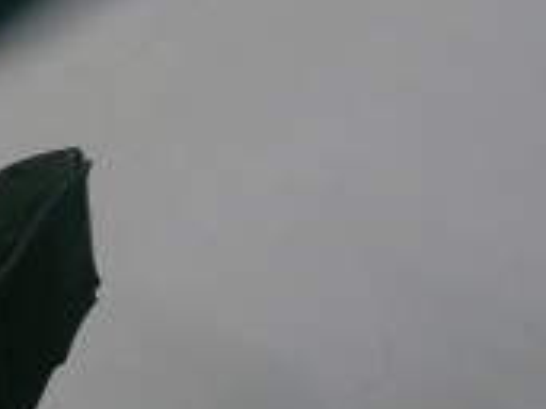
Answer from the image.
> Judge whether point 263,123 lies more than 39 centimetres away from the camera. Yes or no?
No.
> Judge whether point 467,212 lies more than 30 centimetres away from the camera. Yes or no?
No.
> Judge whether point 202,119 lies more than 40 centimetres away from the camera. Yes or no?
No.
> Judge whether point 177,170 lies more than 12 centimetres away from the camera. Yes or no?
Yes.
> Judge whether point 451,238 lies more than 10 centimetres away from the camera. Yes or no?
Yes.
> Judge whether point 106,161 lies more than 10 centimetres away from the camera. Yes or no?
Yes.
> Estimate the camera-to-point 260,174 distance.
21.5 centimetres.
